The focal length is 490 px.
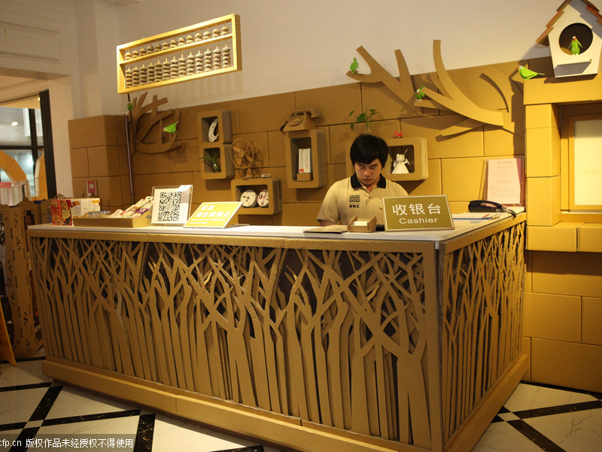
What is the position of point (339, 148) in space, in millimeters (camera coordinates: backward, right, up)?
(-4004, 316, 636)

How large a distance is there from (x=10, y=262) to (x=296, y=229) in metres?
2.92

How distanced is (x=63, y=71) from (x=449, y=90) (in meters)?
3.94

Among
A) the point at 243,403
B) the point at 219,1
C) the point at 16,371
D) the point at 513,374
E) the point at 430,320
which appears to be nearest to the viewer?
the point at 430,320

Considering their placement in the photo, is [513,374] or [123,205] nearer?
[513,374]

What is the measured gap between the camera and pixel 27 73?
4.92 m

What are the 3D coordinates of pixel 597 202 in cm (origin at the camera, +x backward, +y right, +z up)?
(-322, 192, 15)

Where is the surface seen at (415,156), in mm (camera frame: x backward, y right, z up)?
(-3539, 824, 500)

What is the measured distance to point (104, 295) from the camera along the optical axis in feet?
10.3

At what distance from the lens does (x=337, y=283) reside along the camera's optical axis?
7.33 feet

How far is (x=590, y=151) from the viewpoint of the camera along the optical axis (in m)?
3.21

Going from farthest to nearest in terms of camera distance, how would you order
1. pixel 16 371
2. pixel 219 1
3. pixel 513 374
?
1. pixel 219 1
2. pixel 16 371
3. pixel 513 374

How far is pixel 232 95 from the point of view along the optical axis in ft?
15.0

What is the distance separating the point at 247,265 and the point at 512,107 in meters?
2.12

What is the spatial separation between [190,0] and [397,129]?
2.52 m

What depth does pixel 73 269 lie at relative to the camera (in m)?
3.30

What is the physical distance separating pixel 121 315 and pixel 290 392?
1263 mm

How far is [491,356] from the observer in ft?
8.96

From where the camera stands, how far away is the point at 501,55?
133 inches

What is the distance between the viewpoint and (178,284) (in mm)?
2768

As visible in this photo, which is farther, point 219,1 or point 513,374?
point 219,1

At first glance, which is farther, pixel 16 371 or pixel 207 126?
pixel 207 126

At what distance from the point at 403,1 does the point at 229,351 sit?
2840mm
